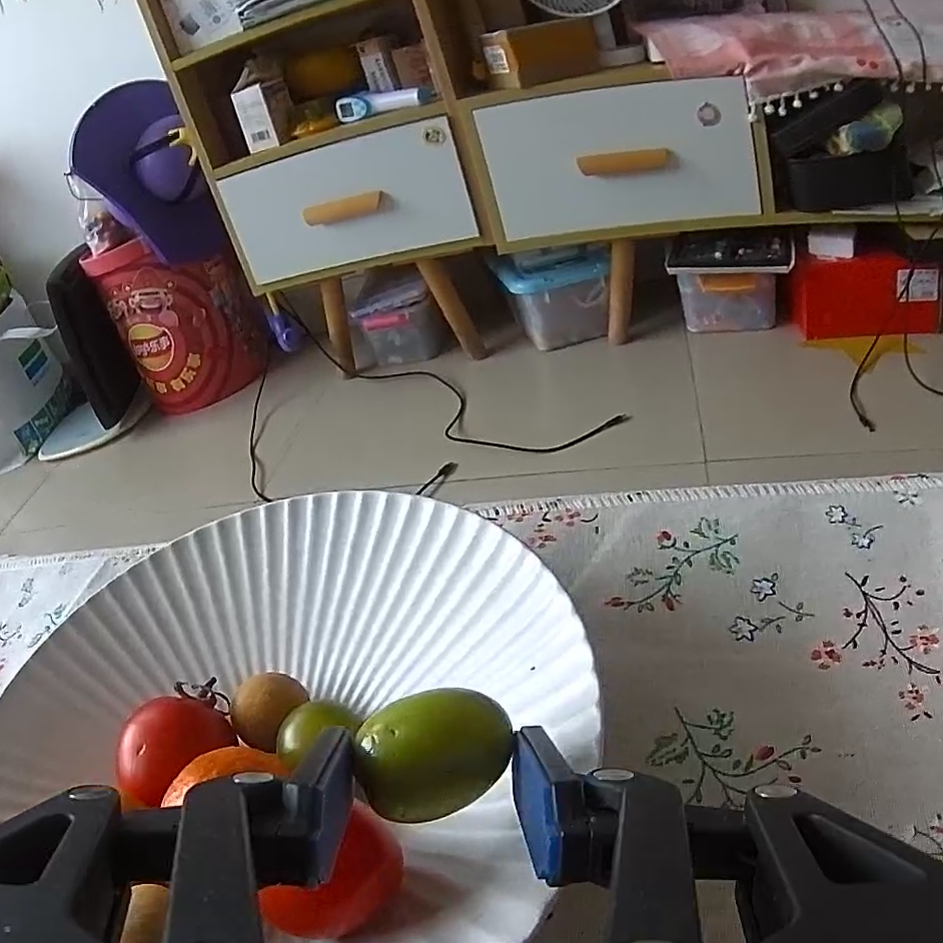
1. After a pan to centre the cloth at (939, 653) that goes twice as far as needed, on which side of centre does the cloth at (939, 653) end up, left or right?
left
2. Is the cloth at (939, 653) closer to the image's right edge than to its left edge?
yes
